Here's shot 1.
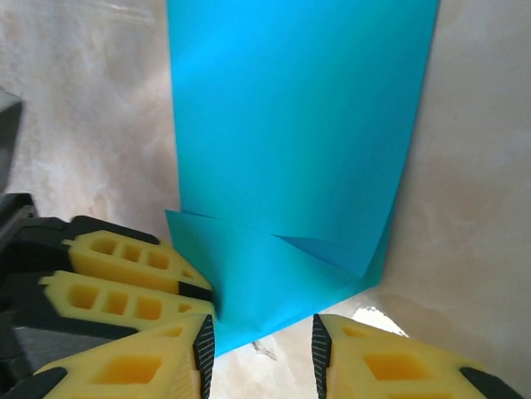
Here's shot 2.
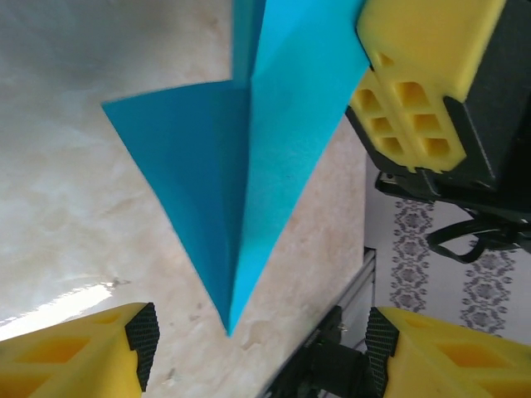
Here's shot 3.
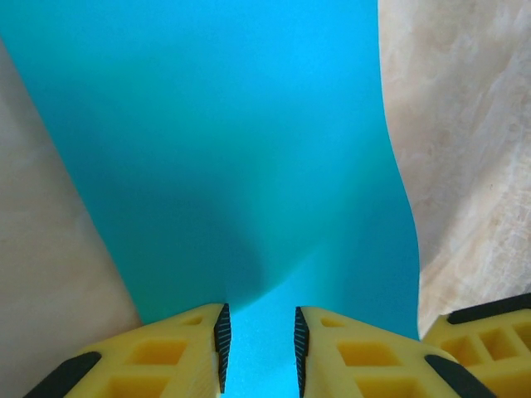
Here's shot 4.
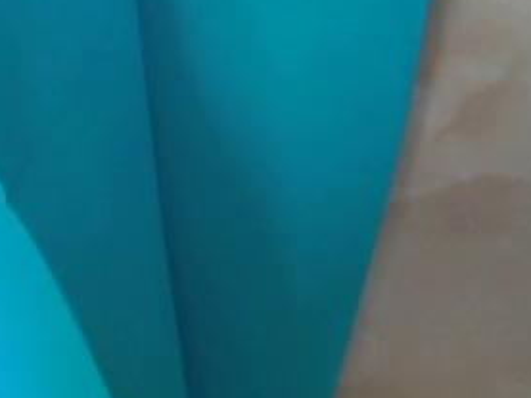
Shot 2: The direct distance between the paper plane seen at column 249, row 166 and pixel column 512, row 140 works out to 0.09 meters.
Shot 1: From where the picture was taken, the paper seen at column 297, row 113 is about 0.10 meters away.
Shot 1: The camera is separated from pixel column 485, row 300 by 0.08 meters.
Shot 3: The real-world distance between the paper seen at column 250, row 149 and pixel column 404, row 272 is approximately 0.11 meters.
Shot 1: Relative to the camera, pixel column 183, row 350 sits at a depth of 0.07 meters.
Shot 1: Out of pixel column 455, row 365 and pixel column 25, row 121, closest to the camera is pixel column 455, row 365.
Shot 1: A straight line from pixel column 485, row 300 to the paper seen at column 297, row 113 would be 0.07 meters long.
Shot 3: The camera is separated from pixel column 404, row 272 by 0.16 meters.
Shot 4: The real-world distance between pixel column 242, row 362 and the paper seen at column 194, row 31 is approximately 0.05 meters.
